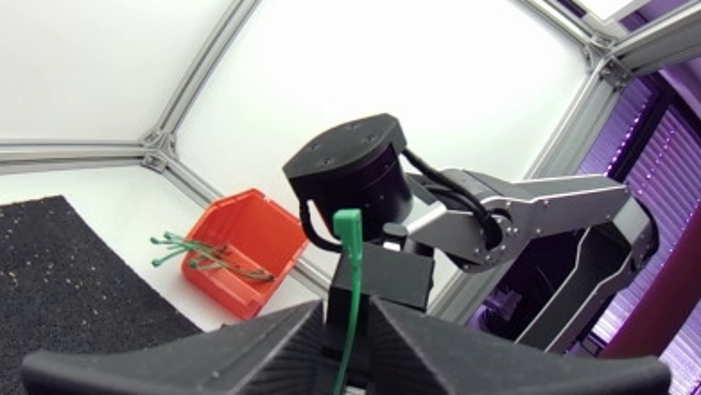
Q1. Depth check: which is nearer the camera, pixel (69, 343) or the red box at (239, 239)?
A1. Pixel (69, 343).

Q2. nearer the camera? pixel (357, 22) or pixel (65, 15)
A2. Pixel (65, 15).

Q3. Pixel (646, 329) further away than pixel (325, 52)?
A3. Yes.

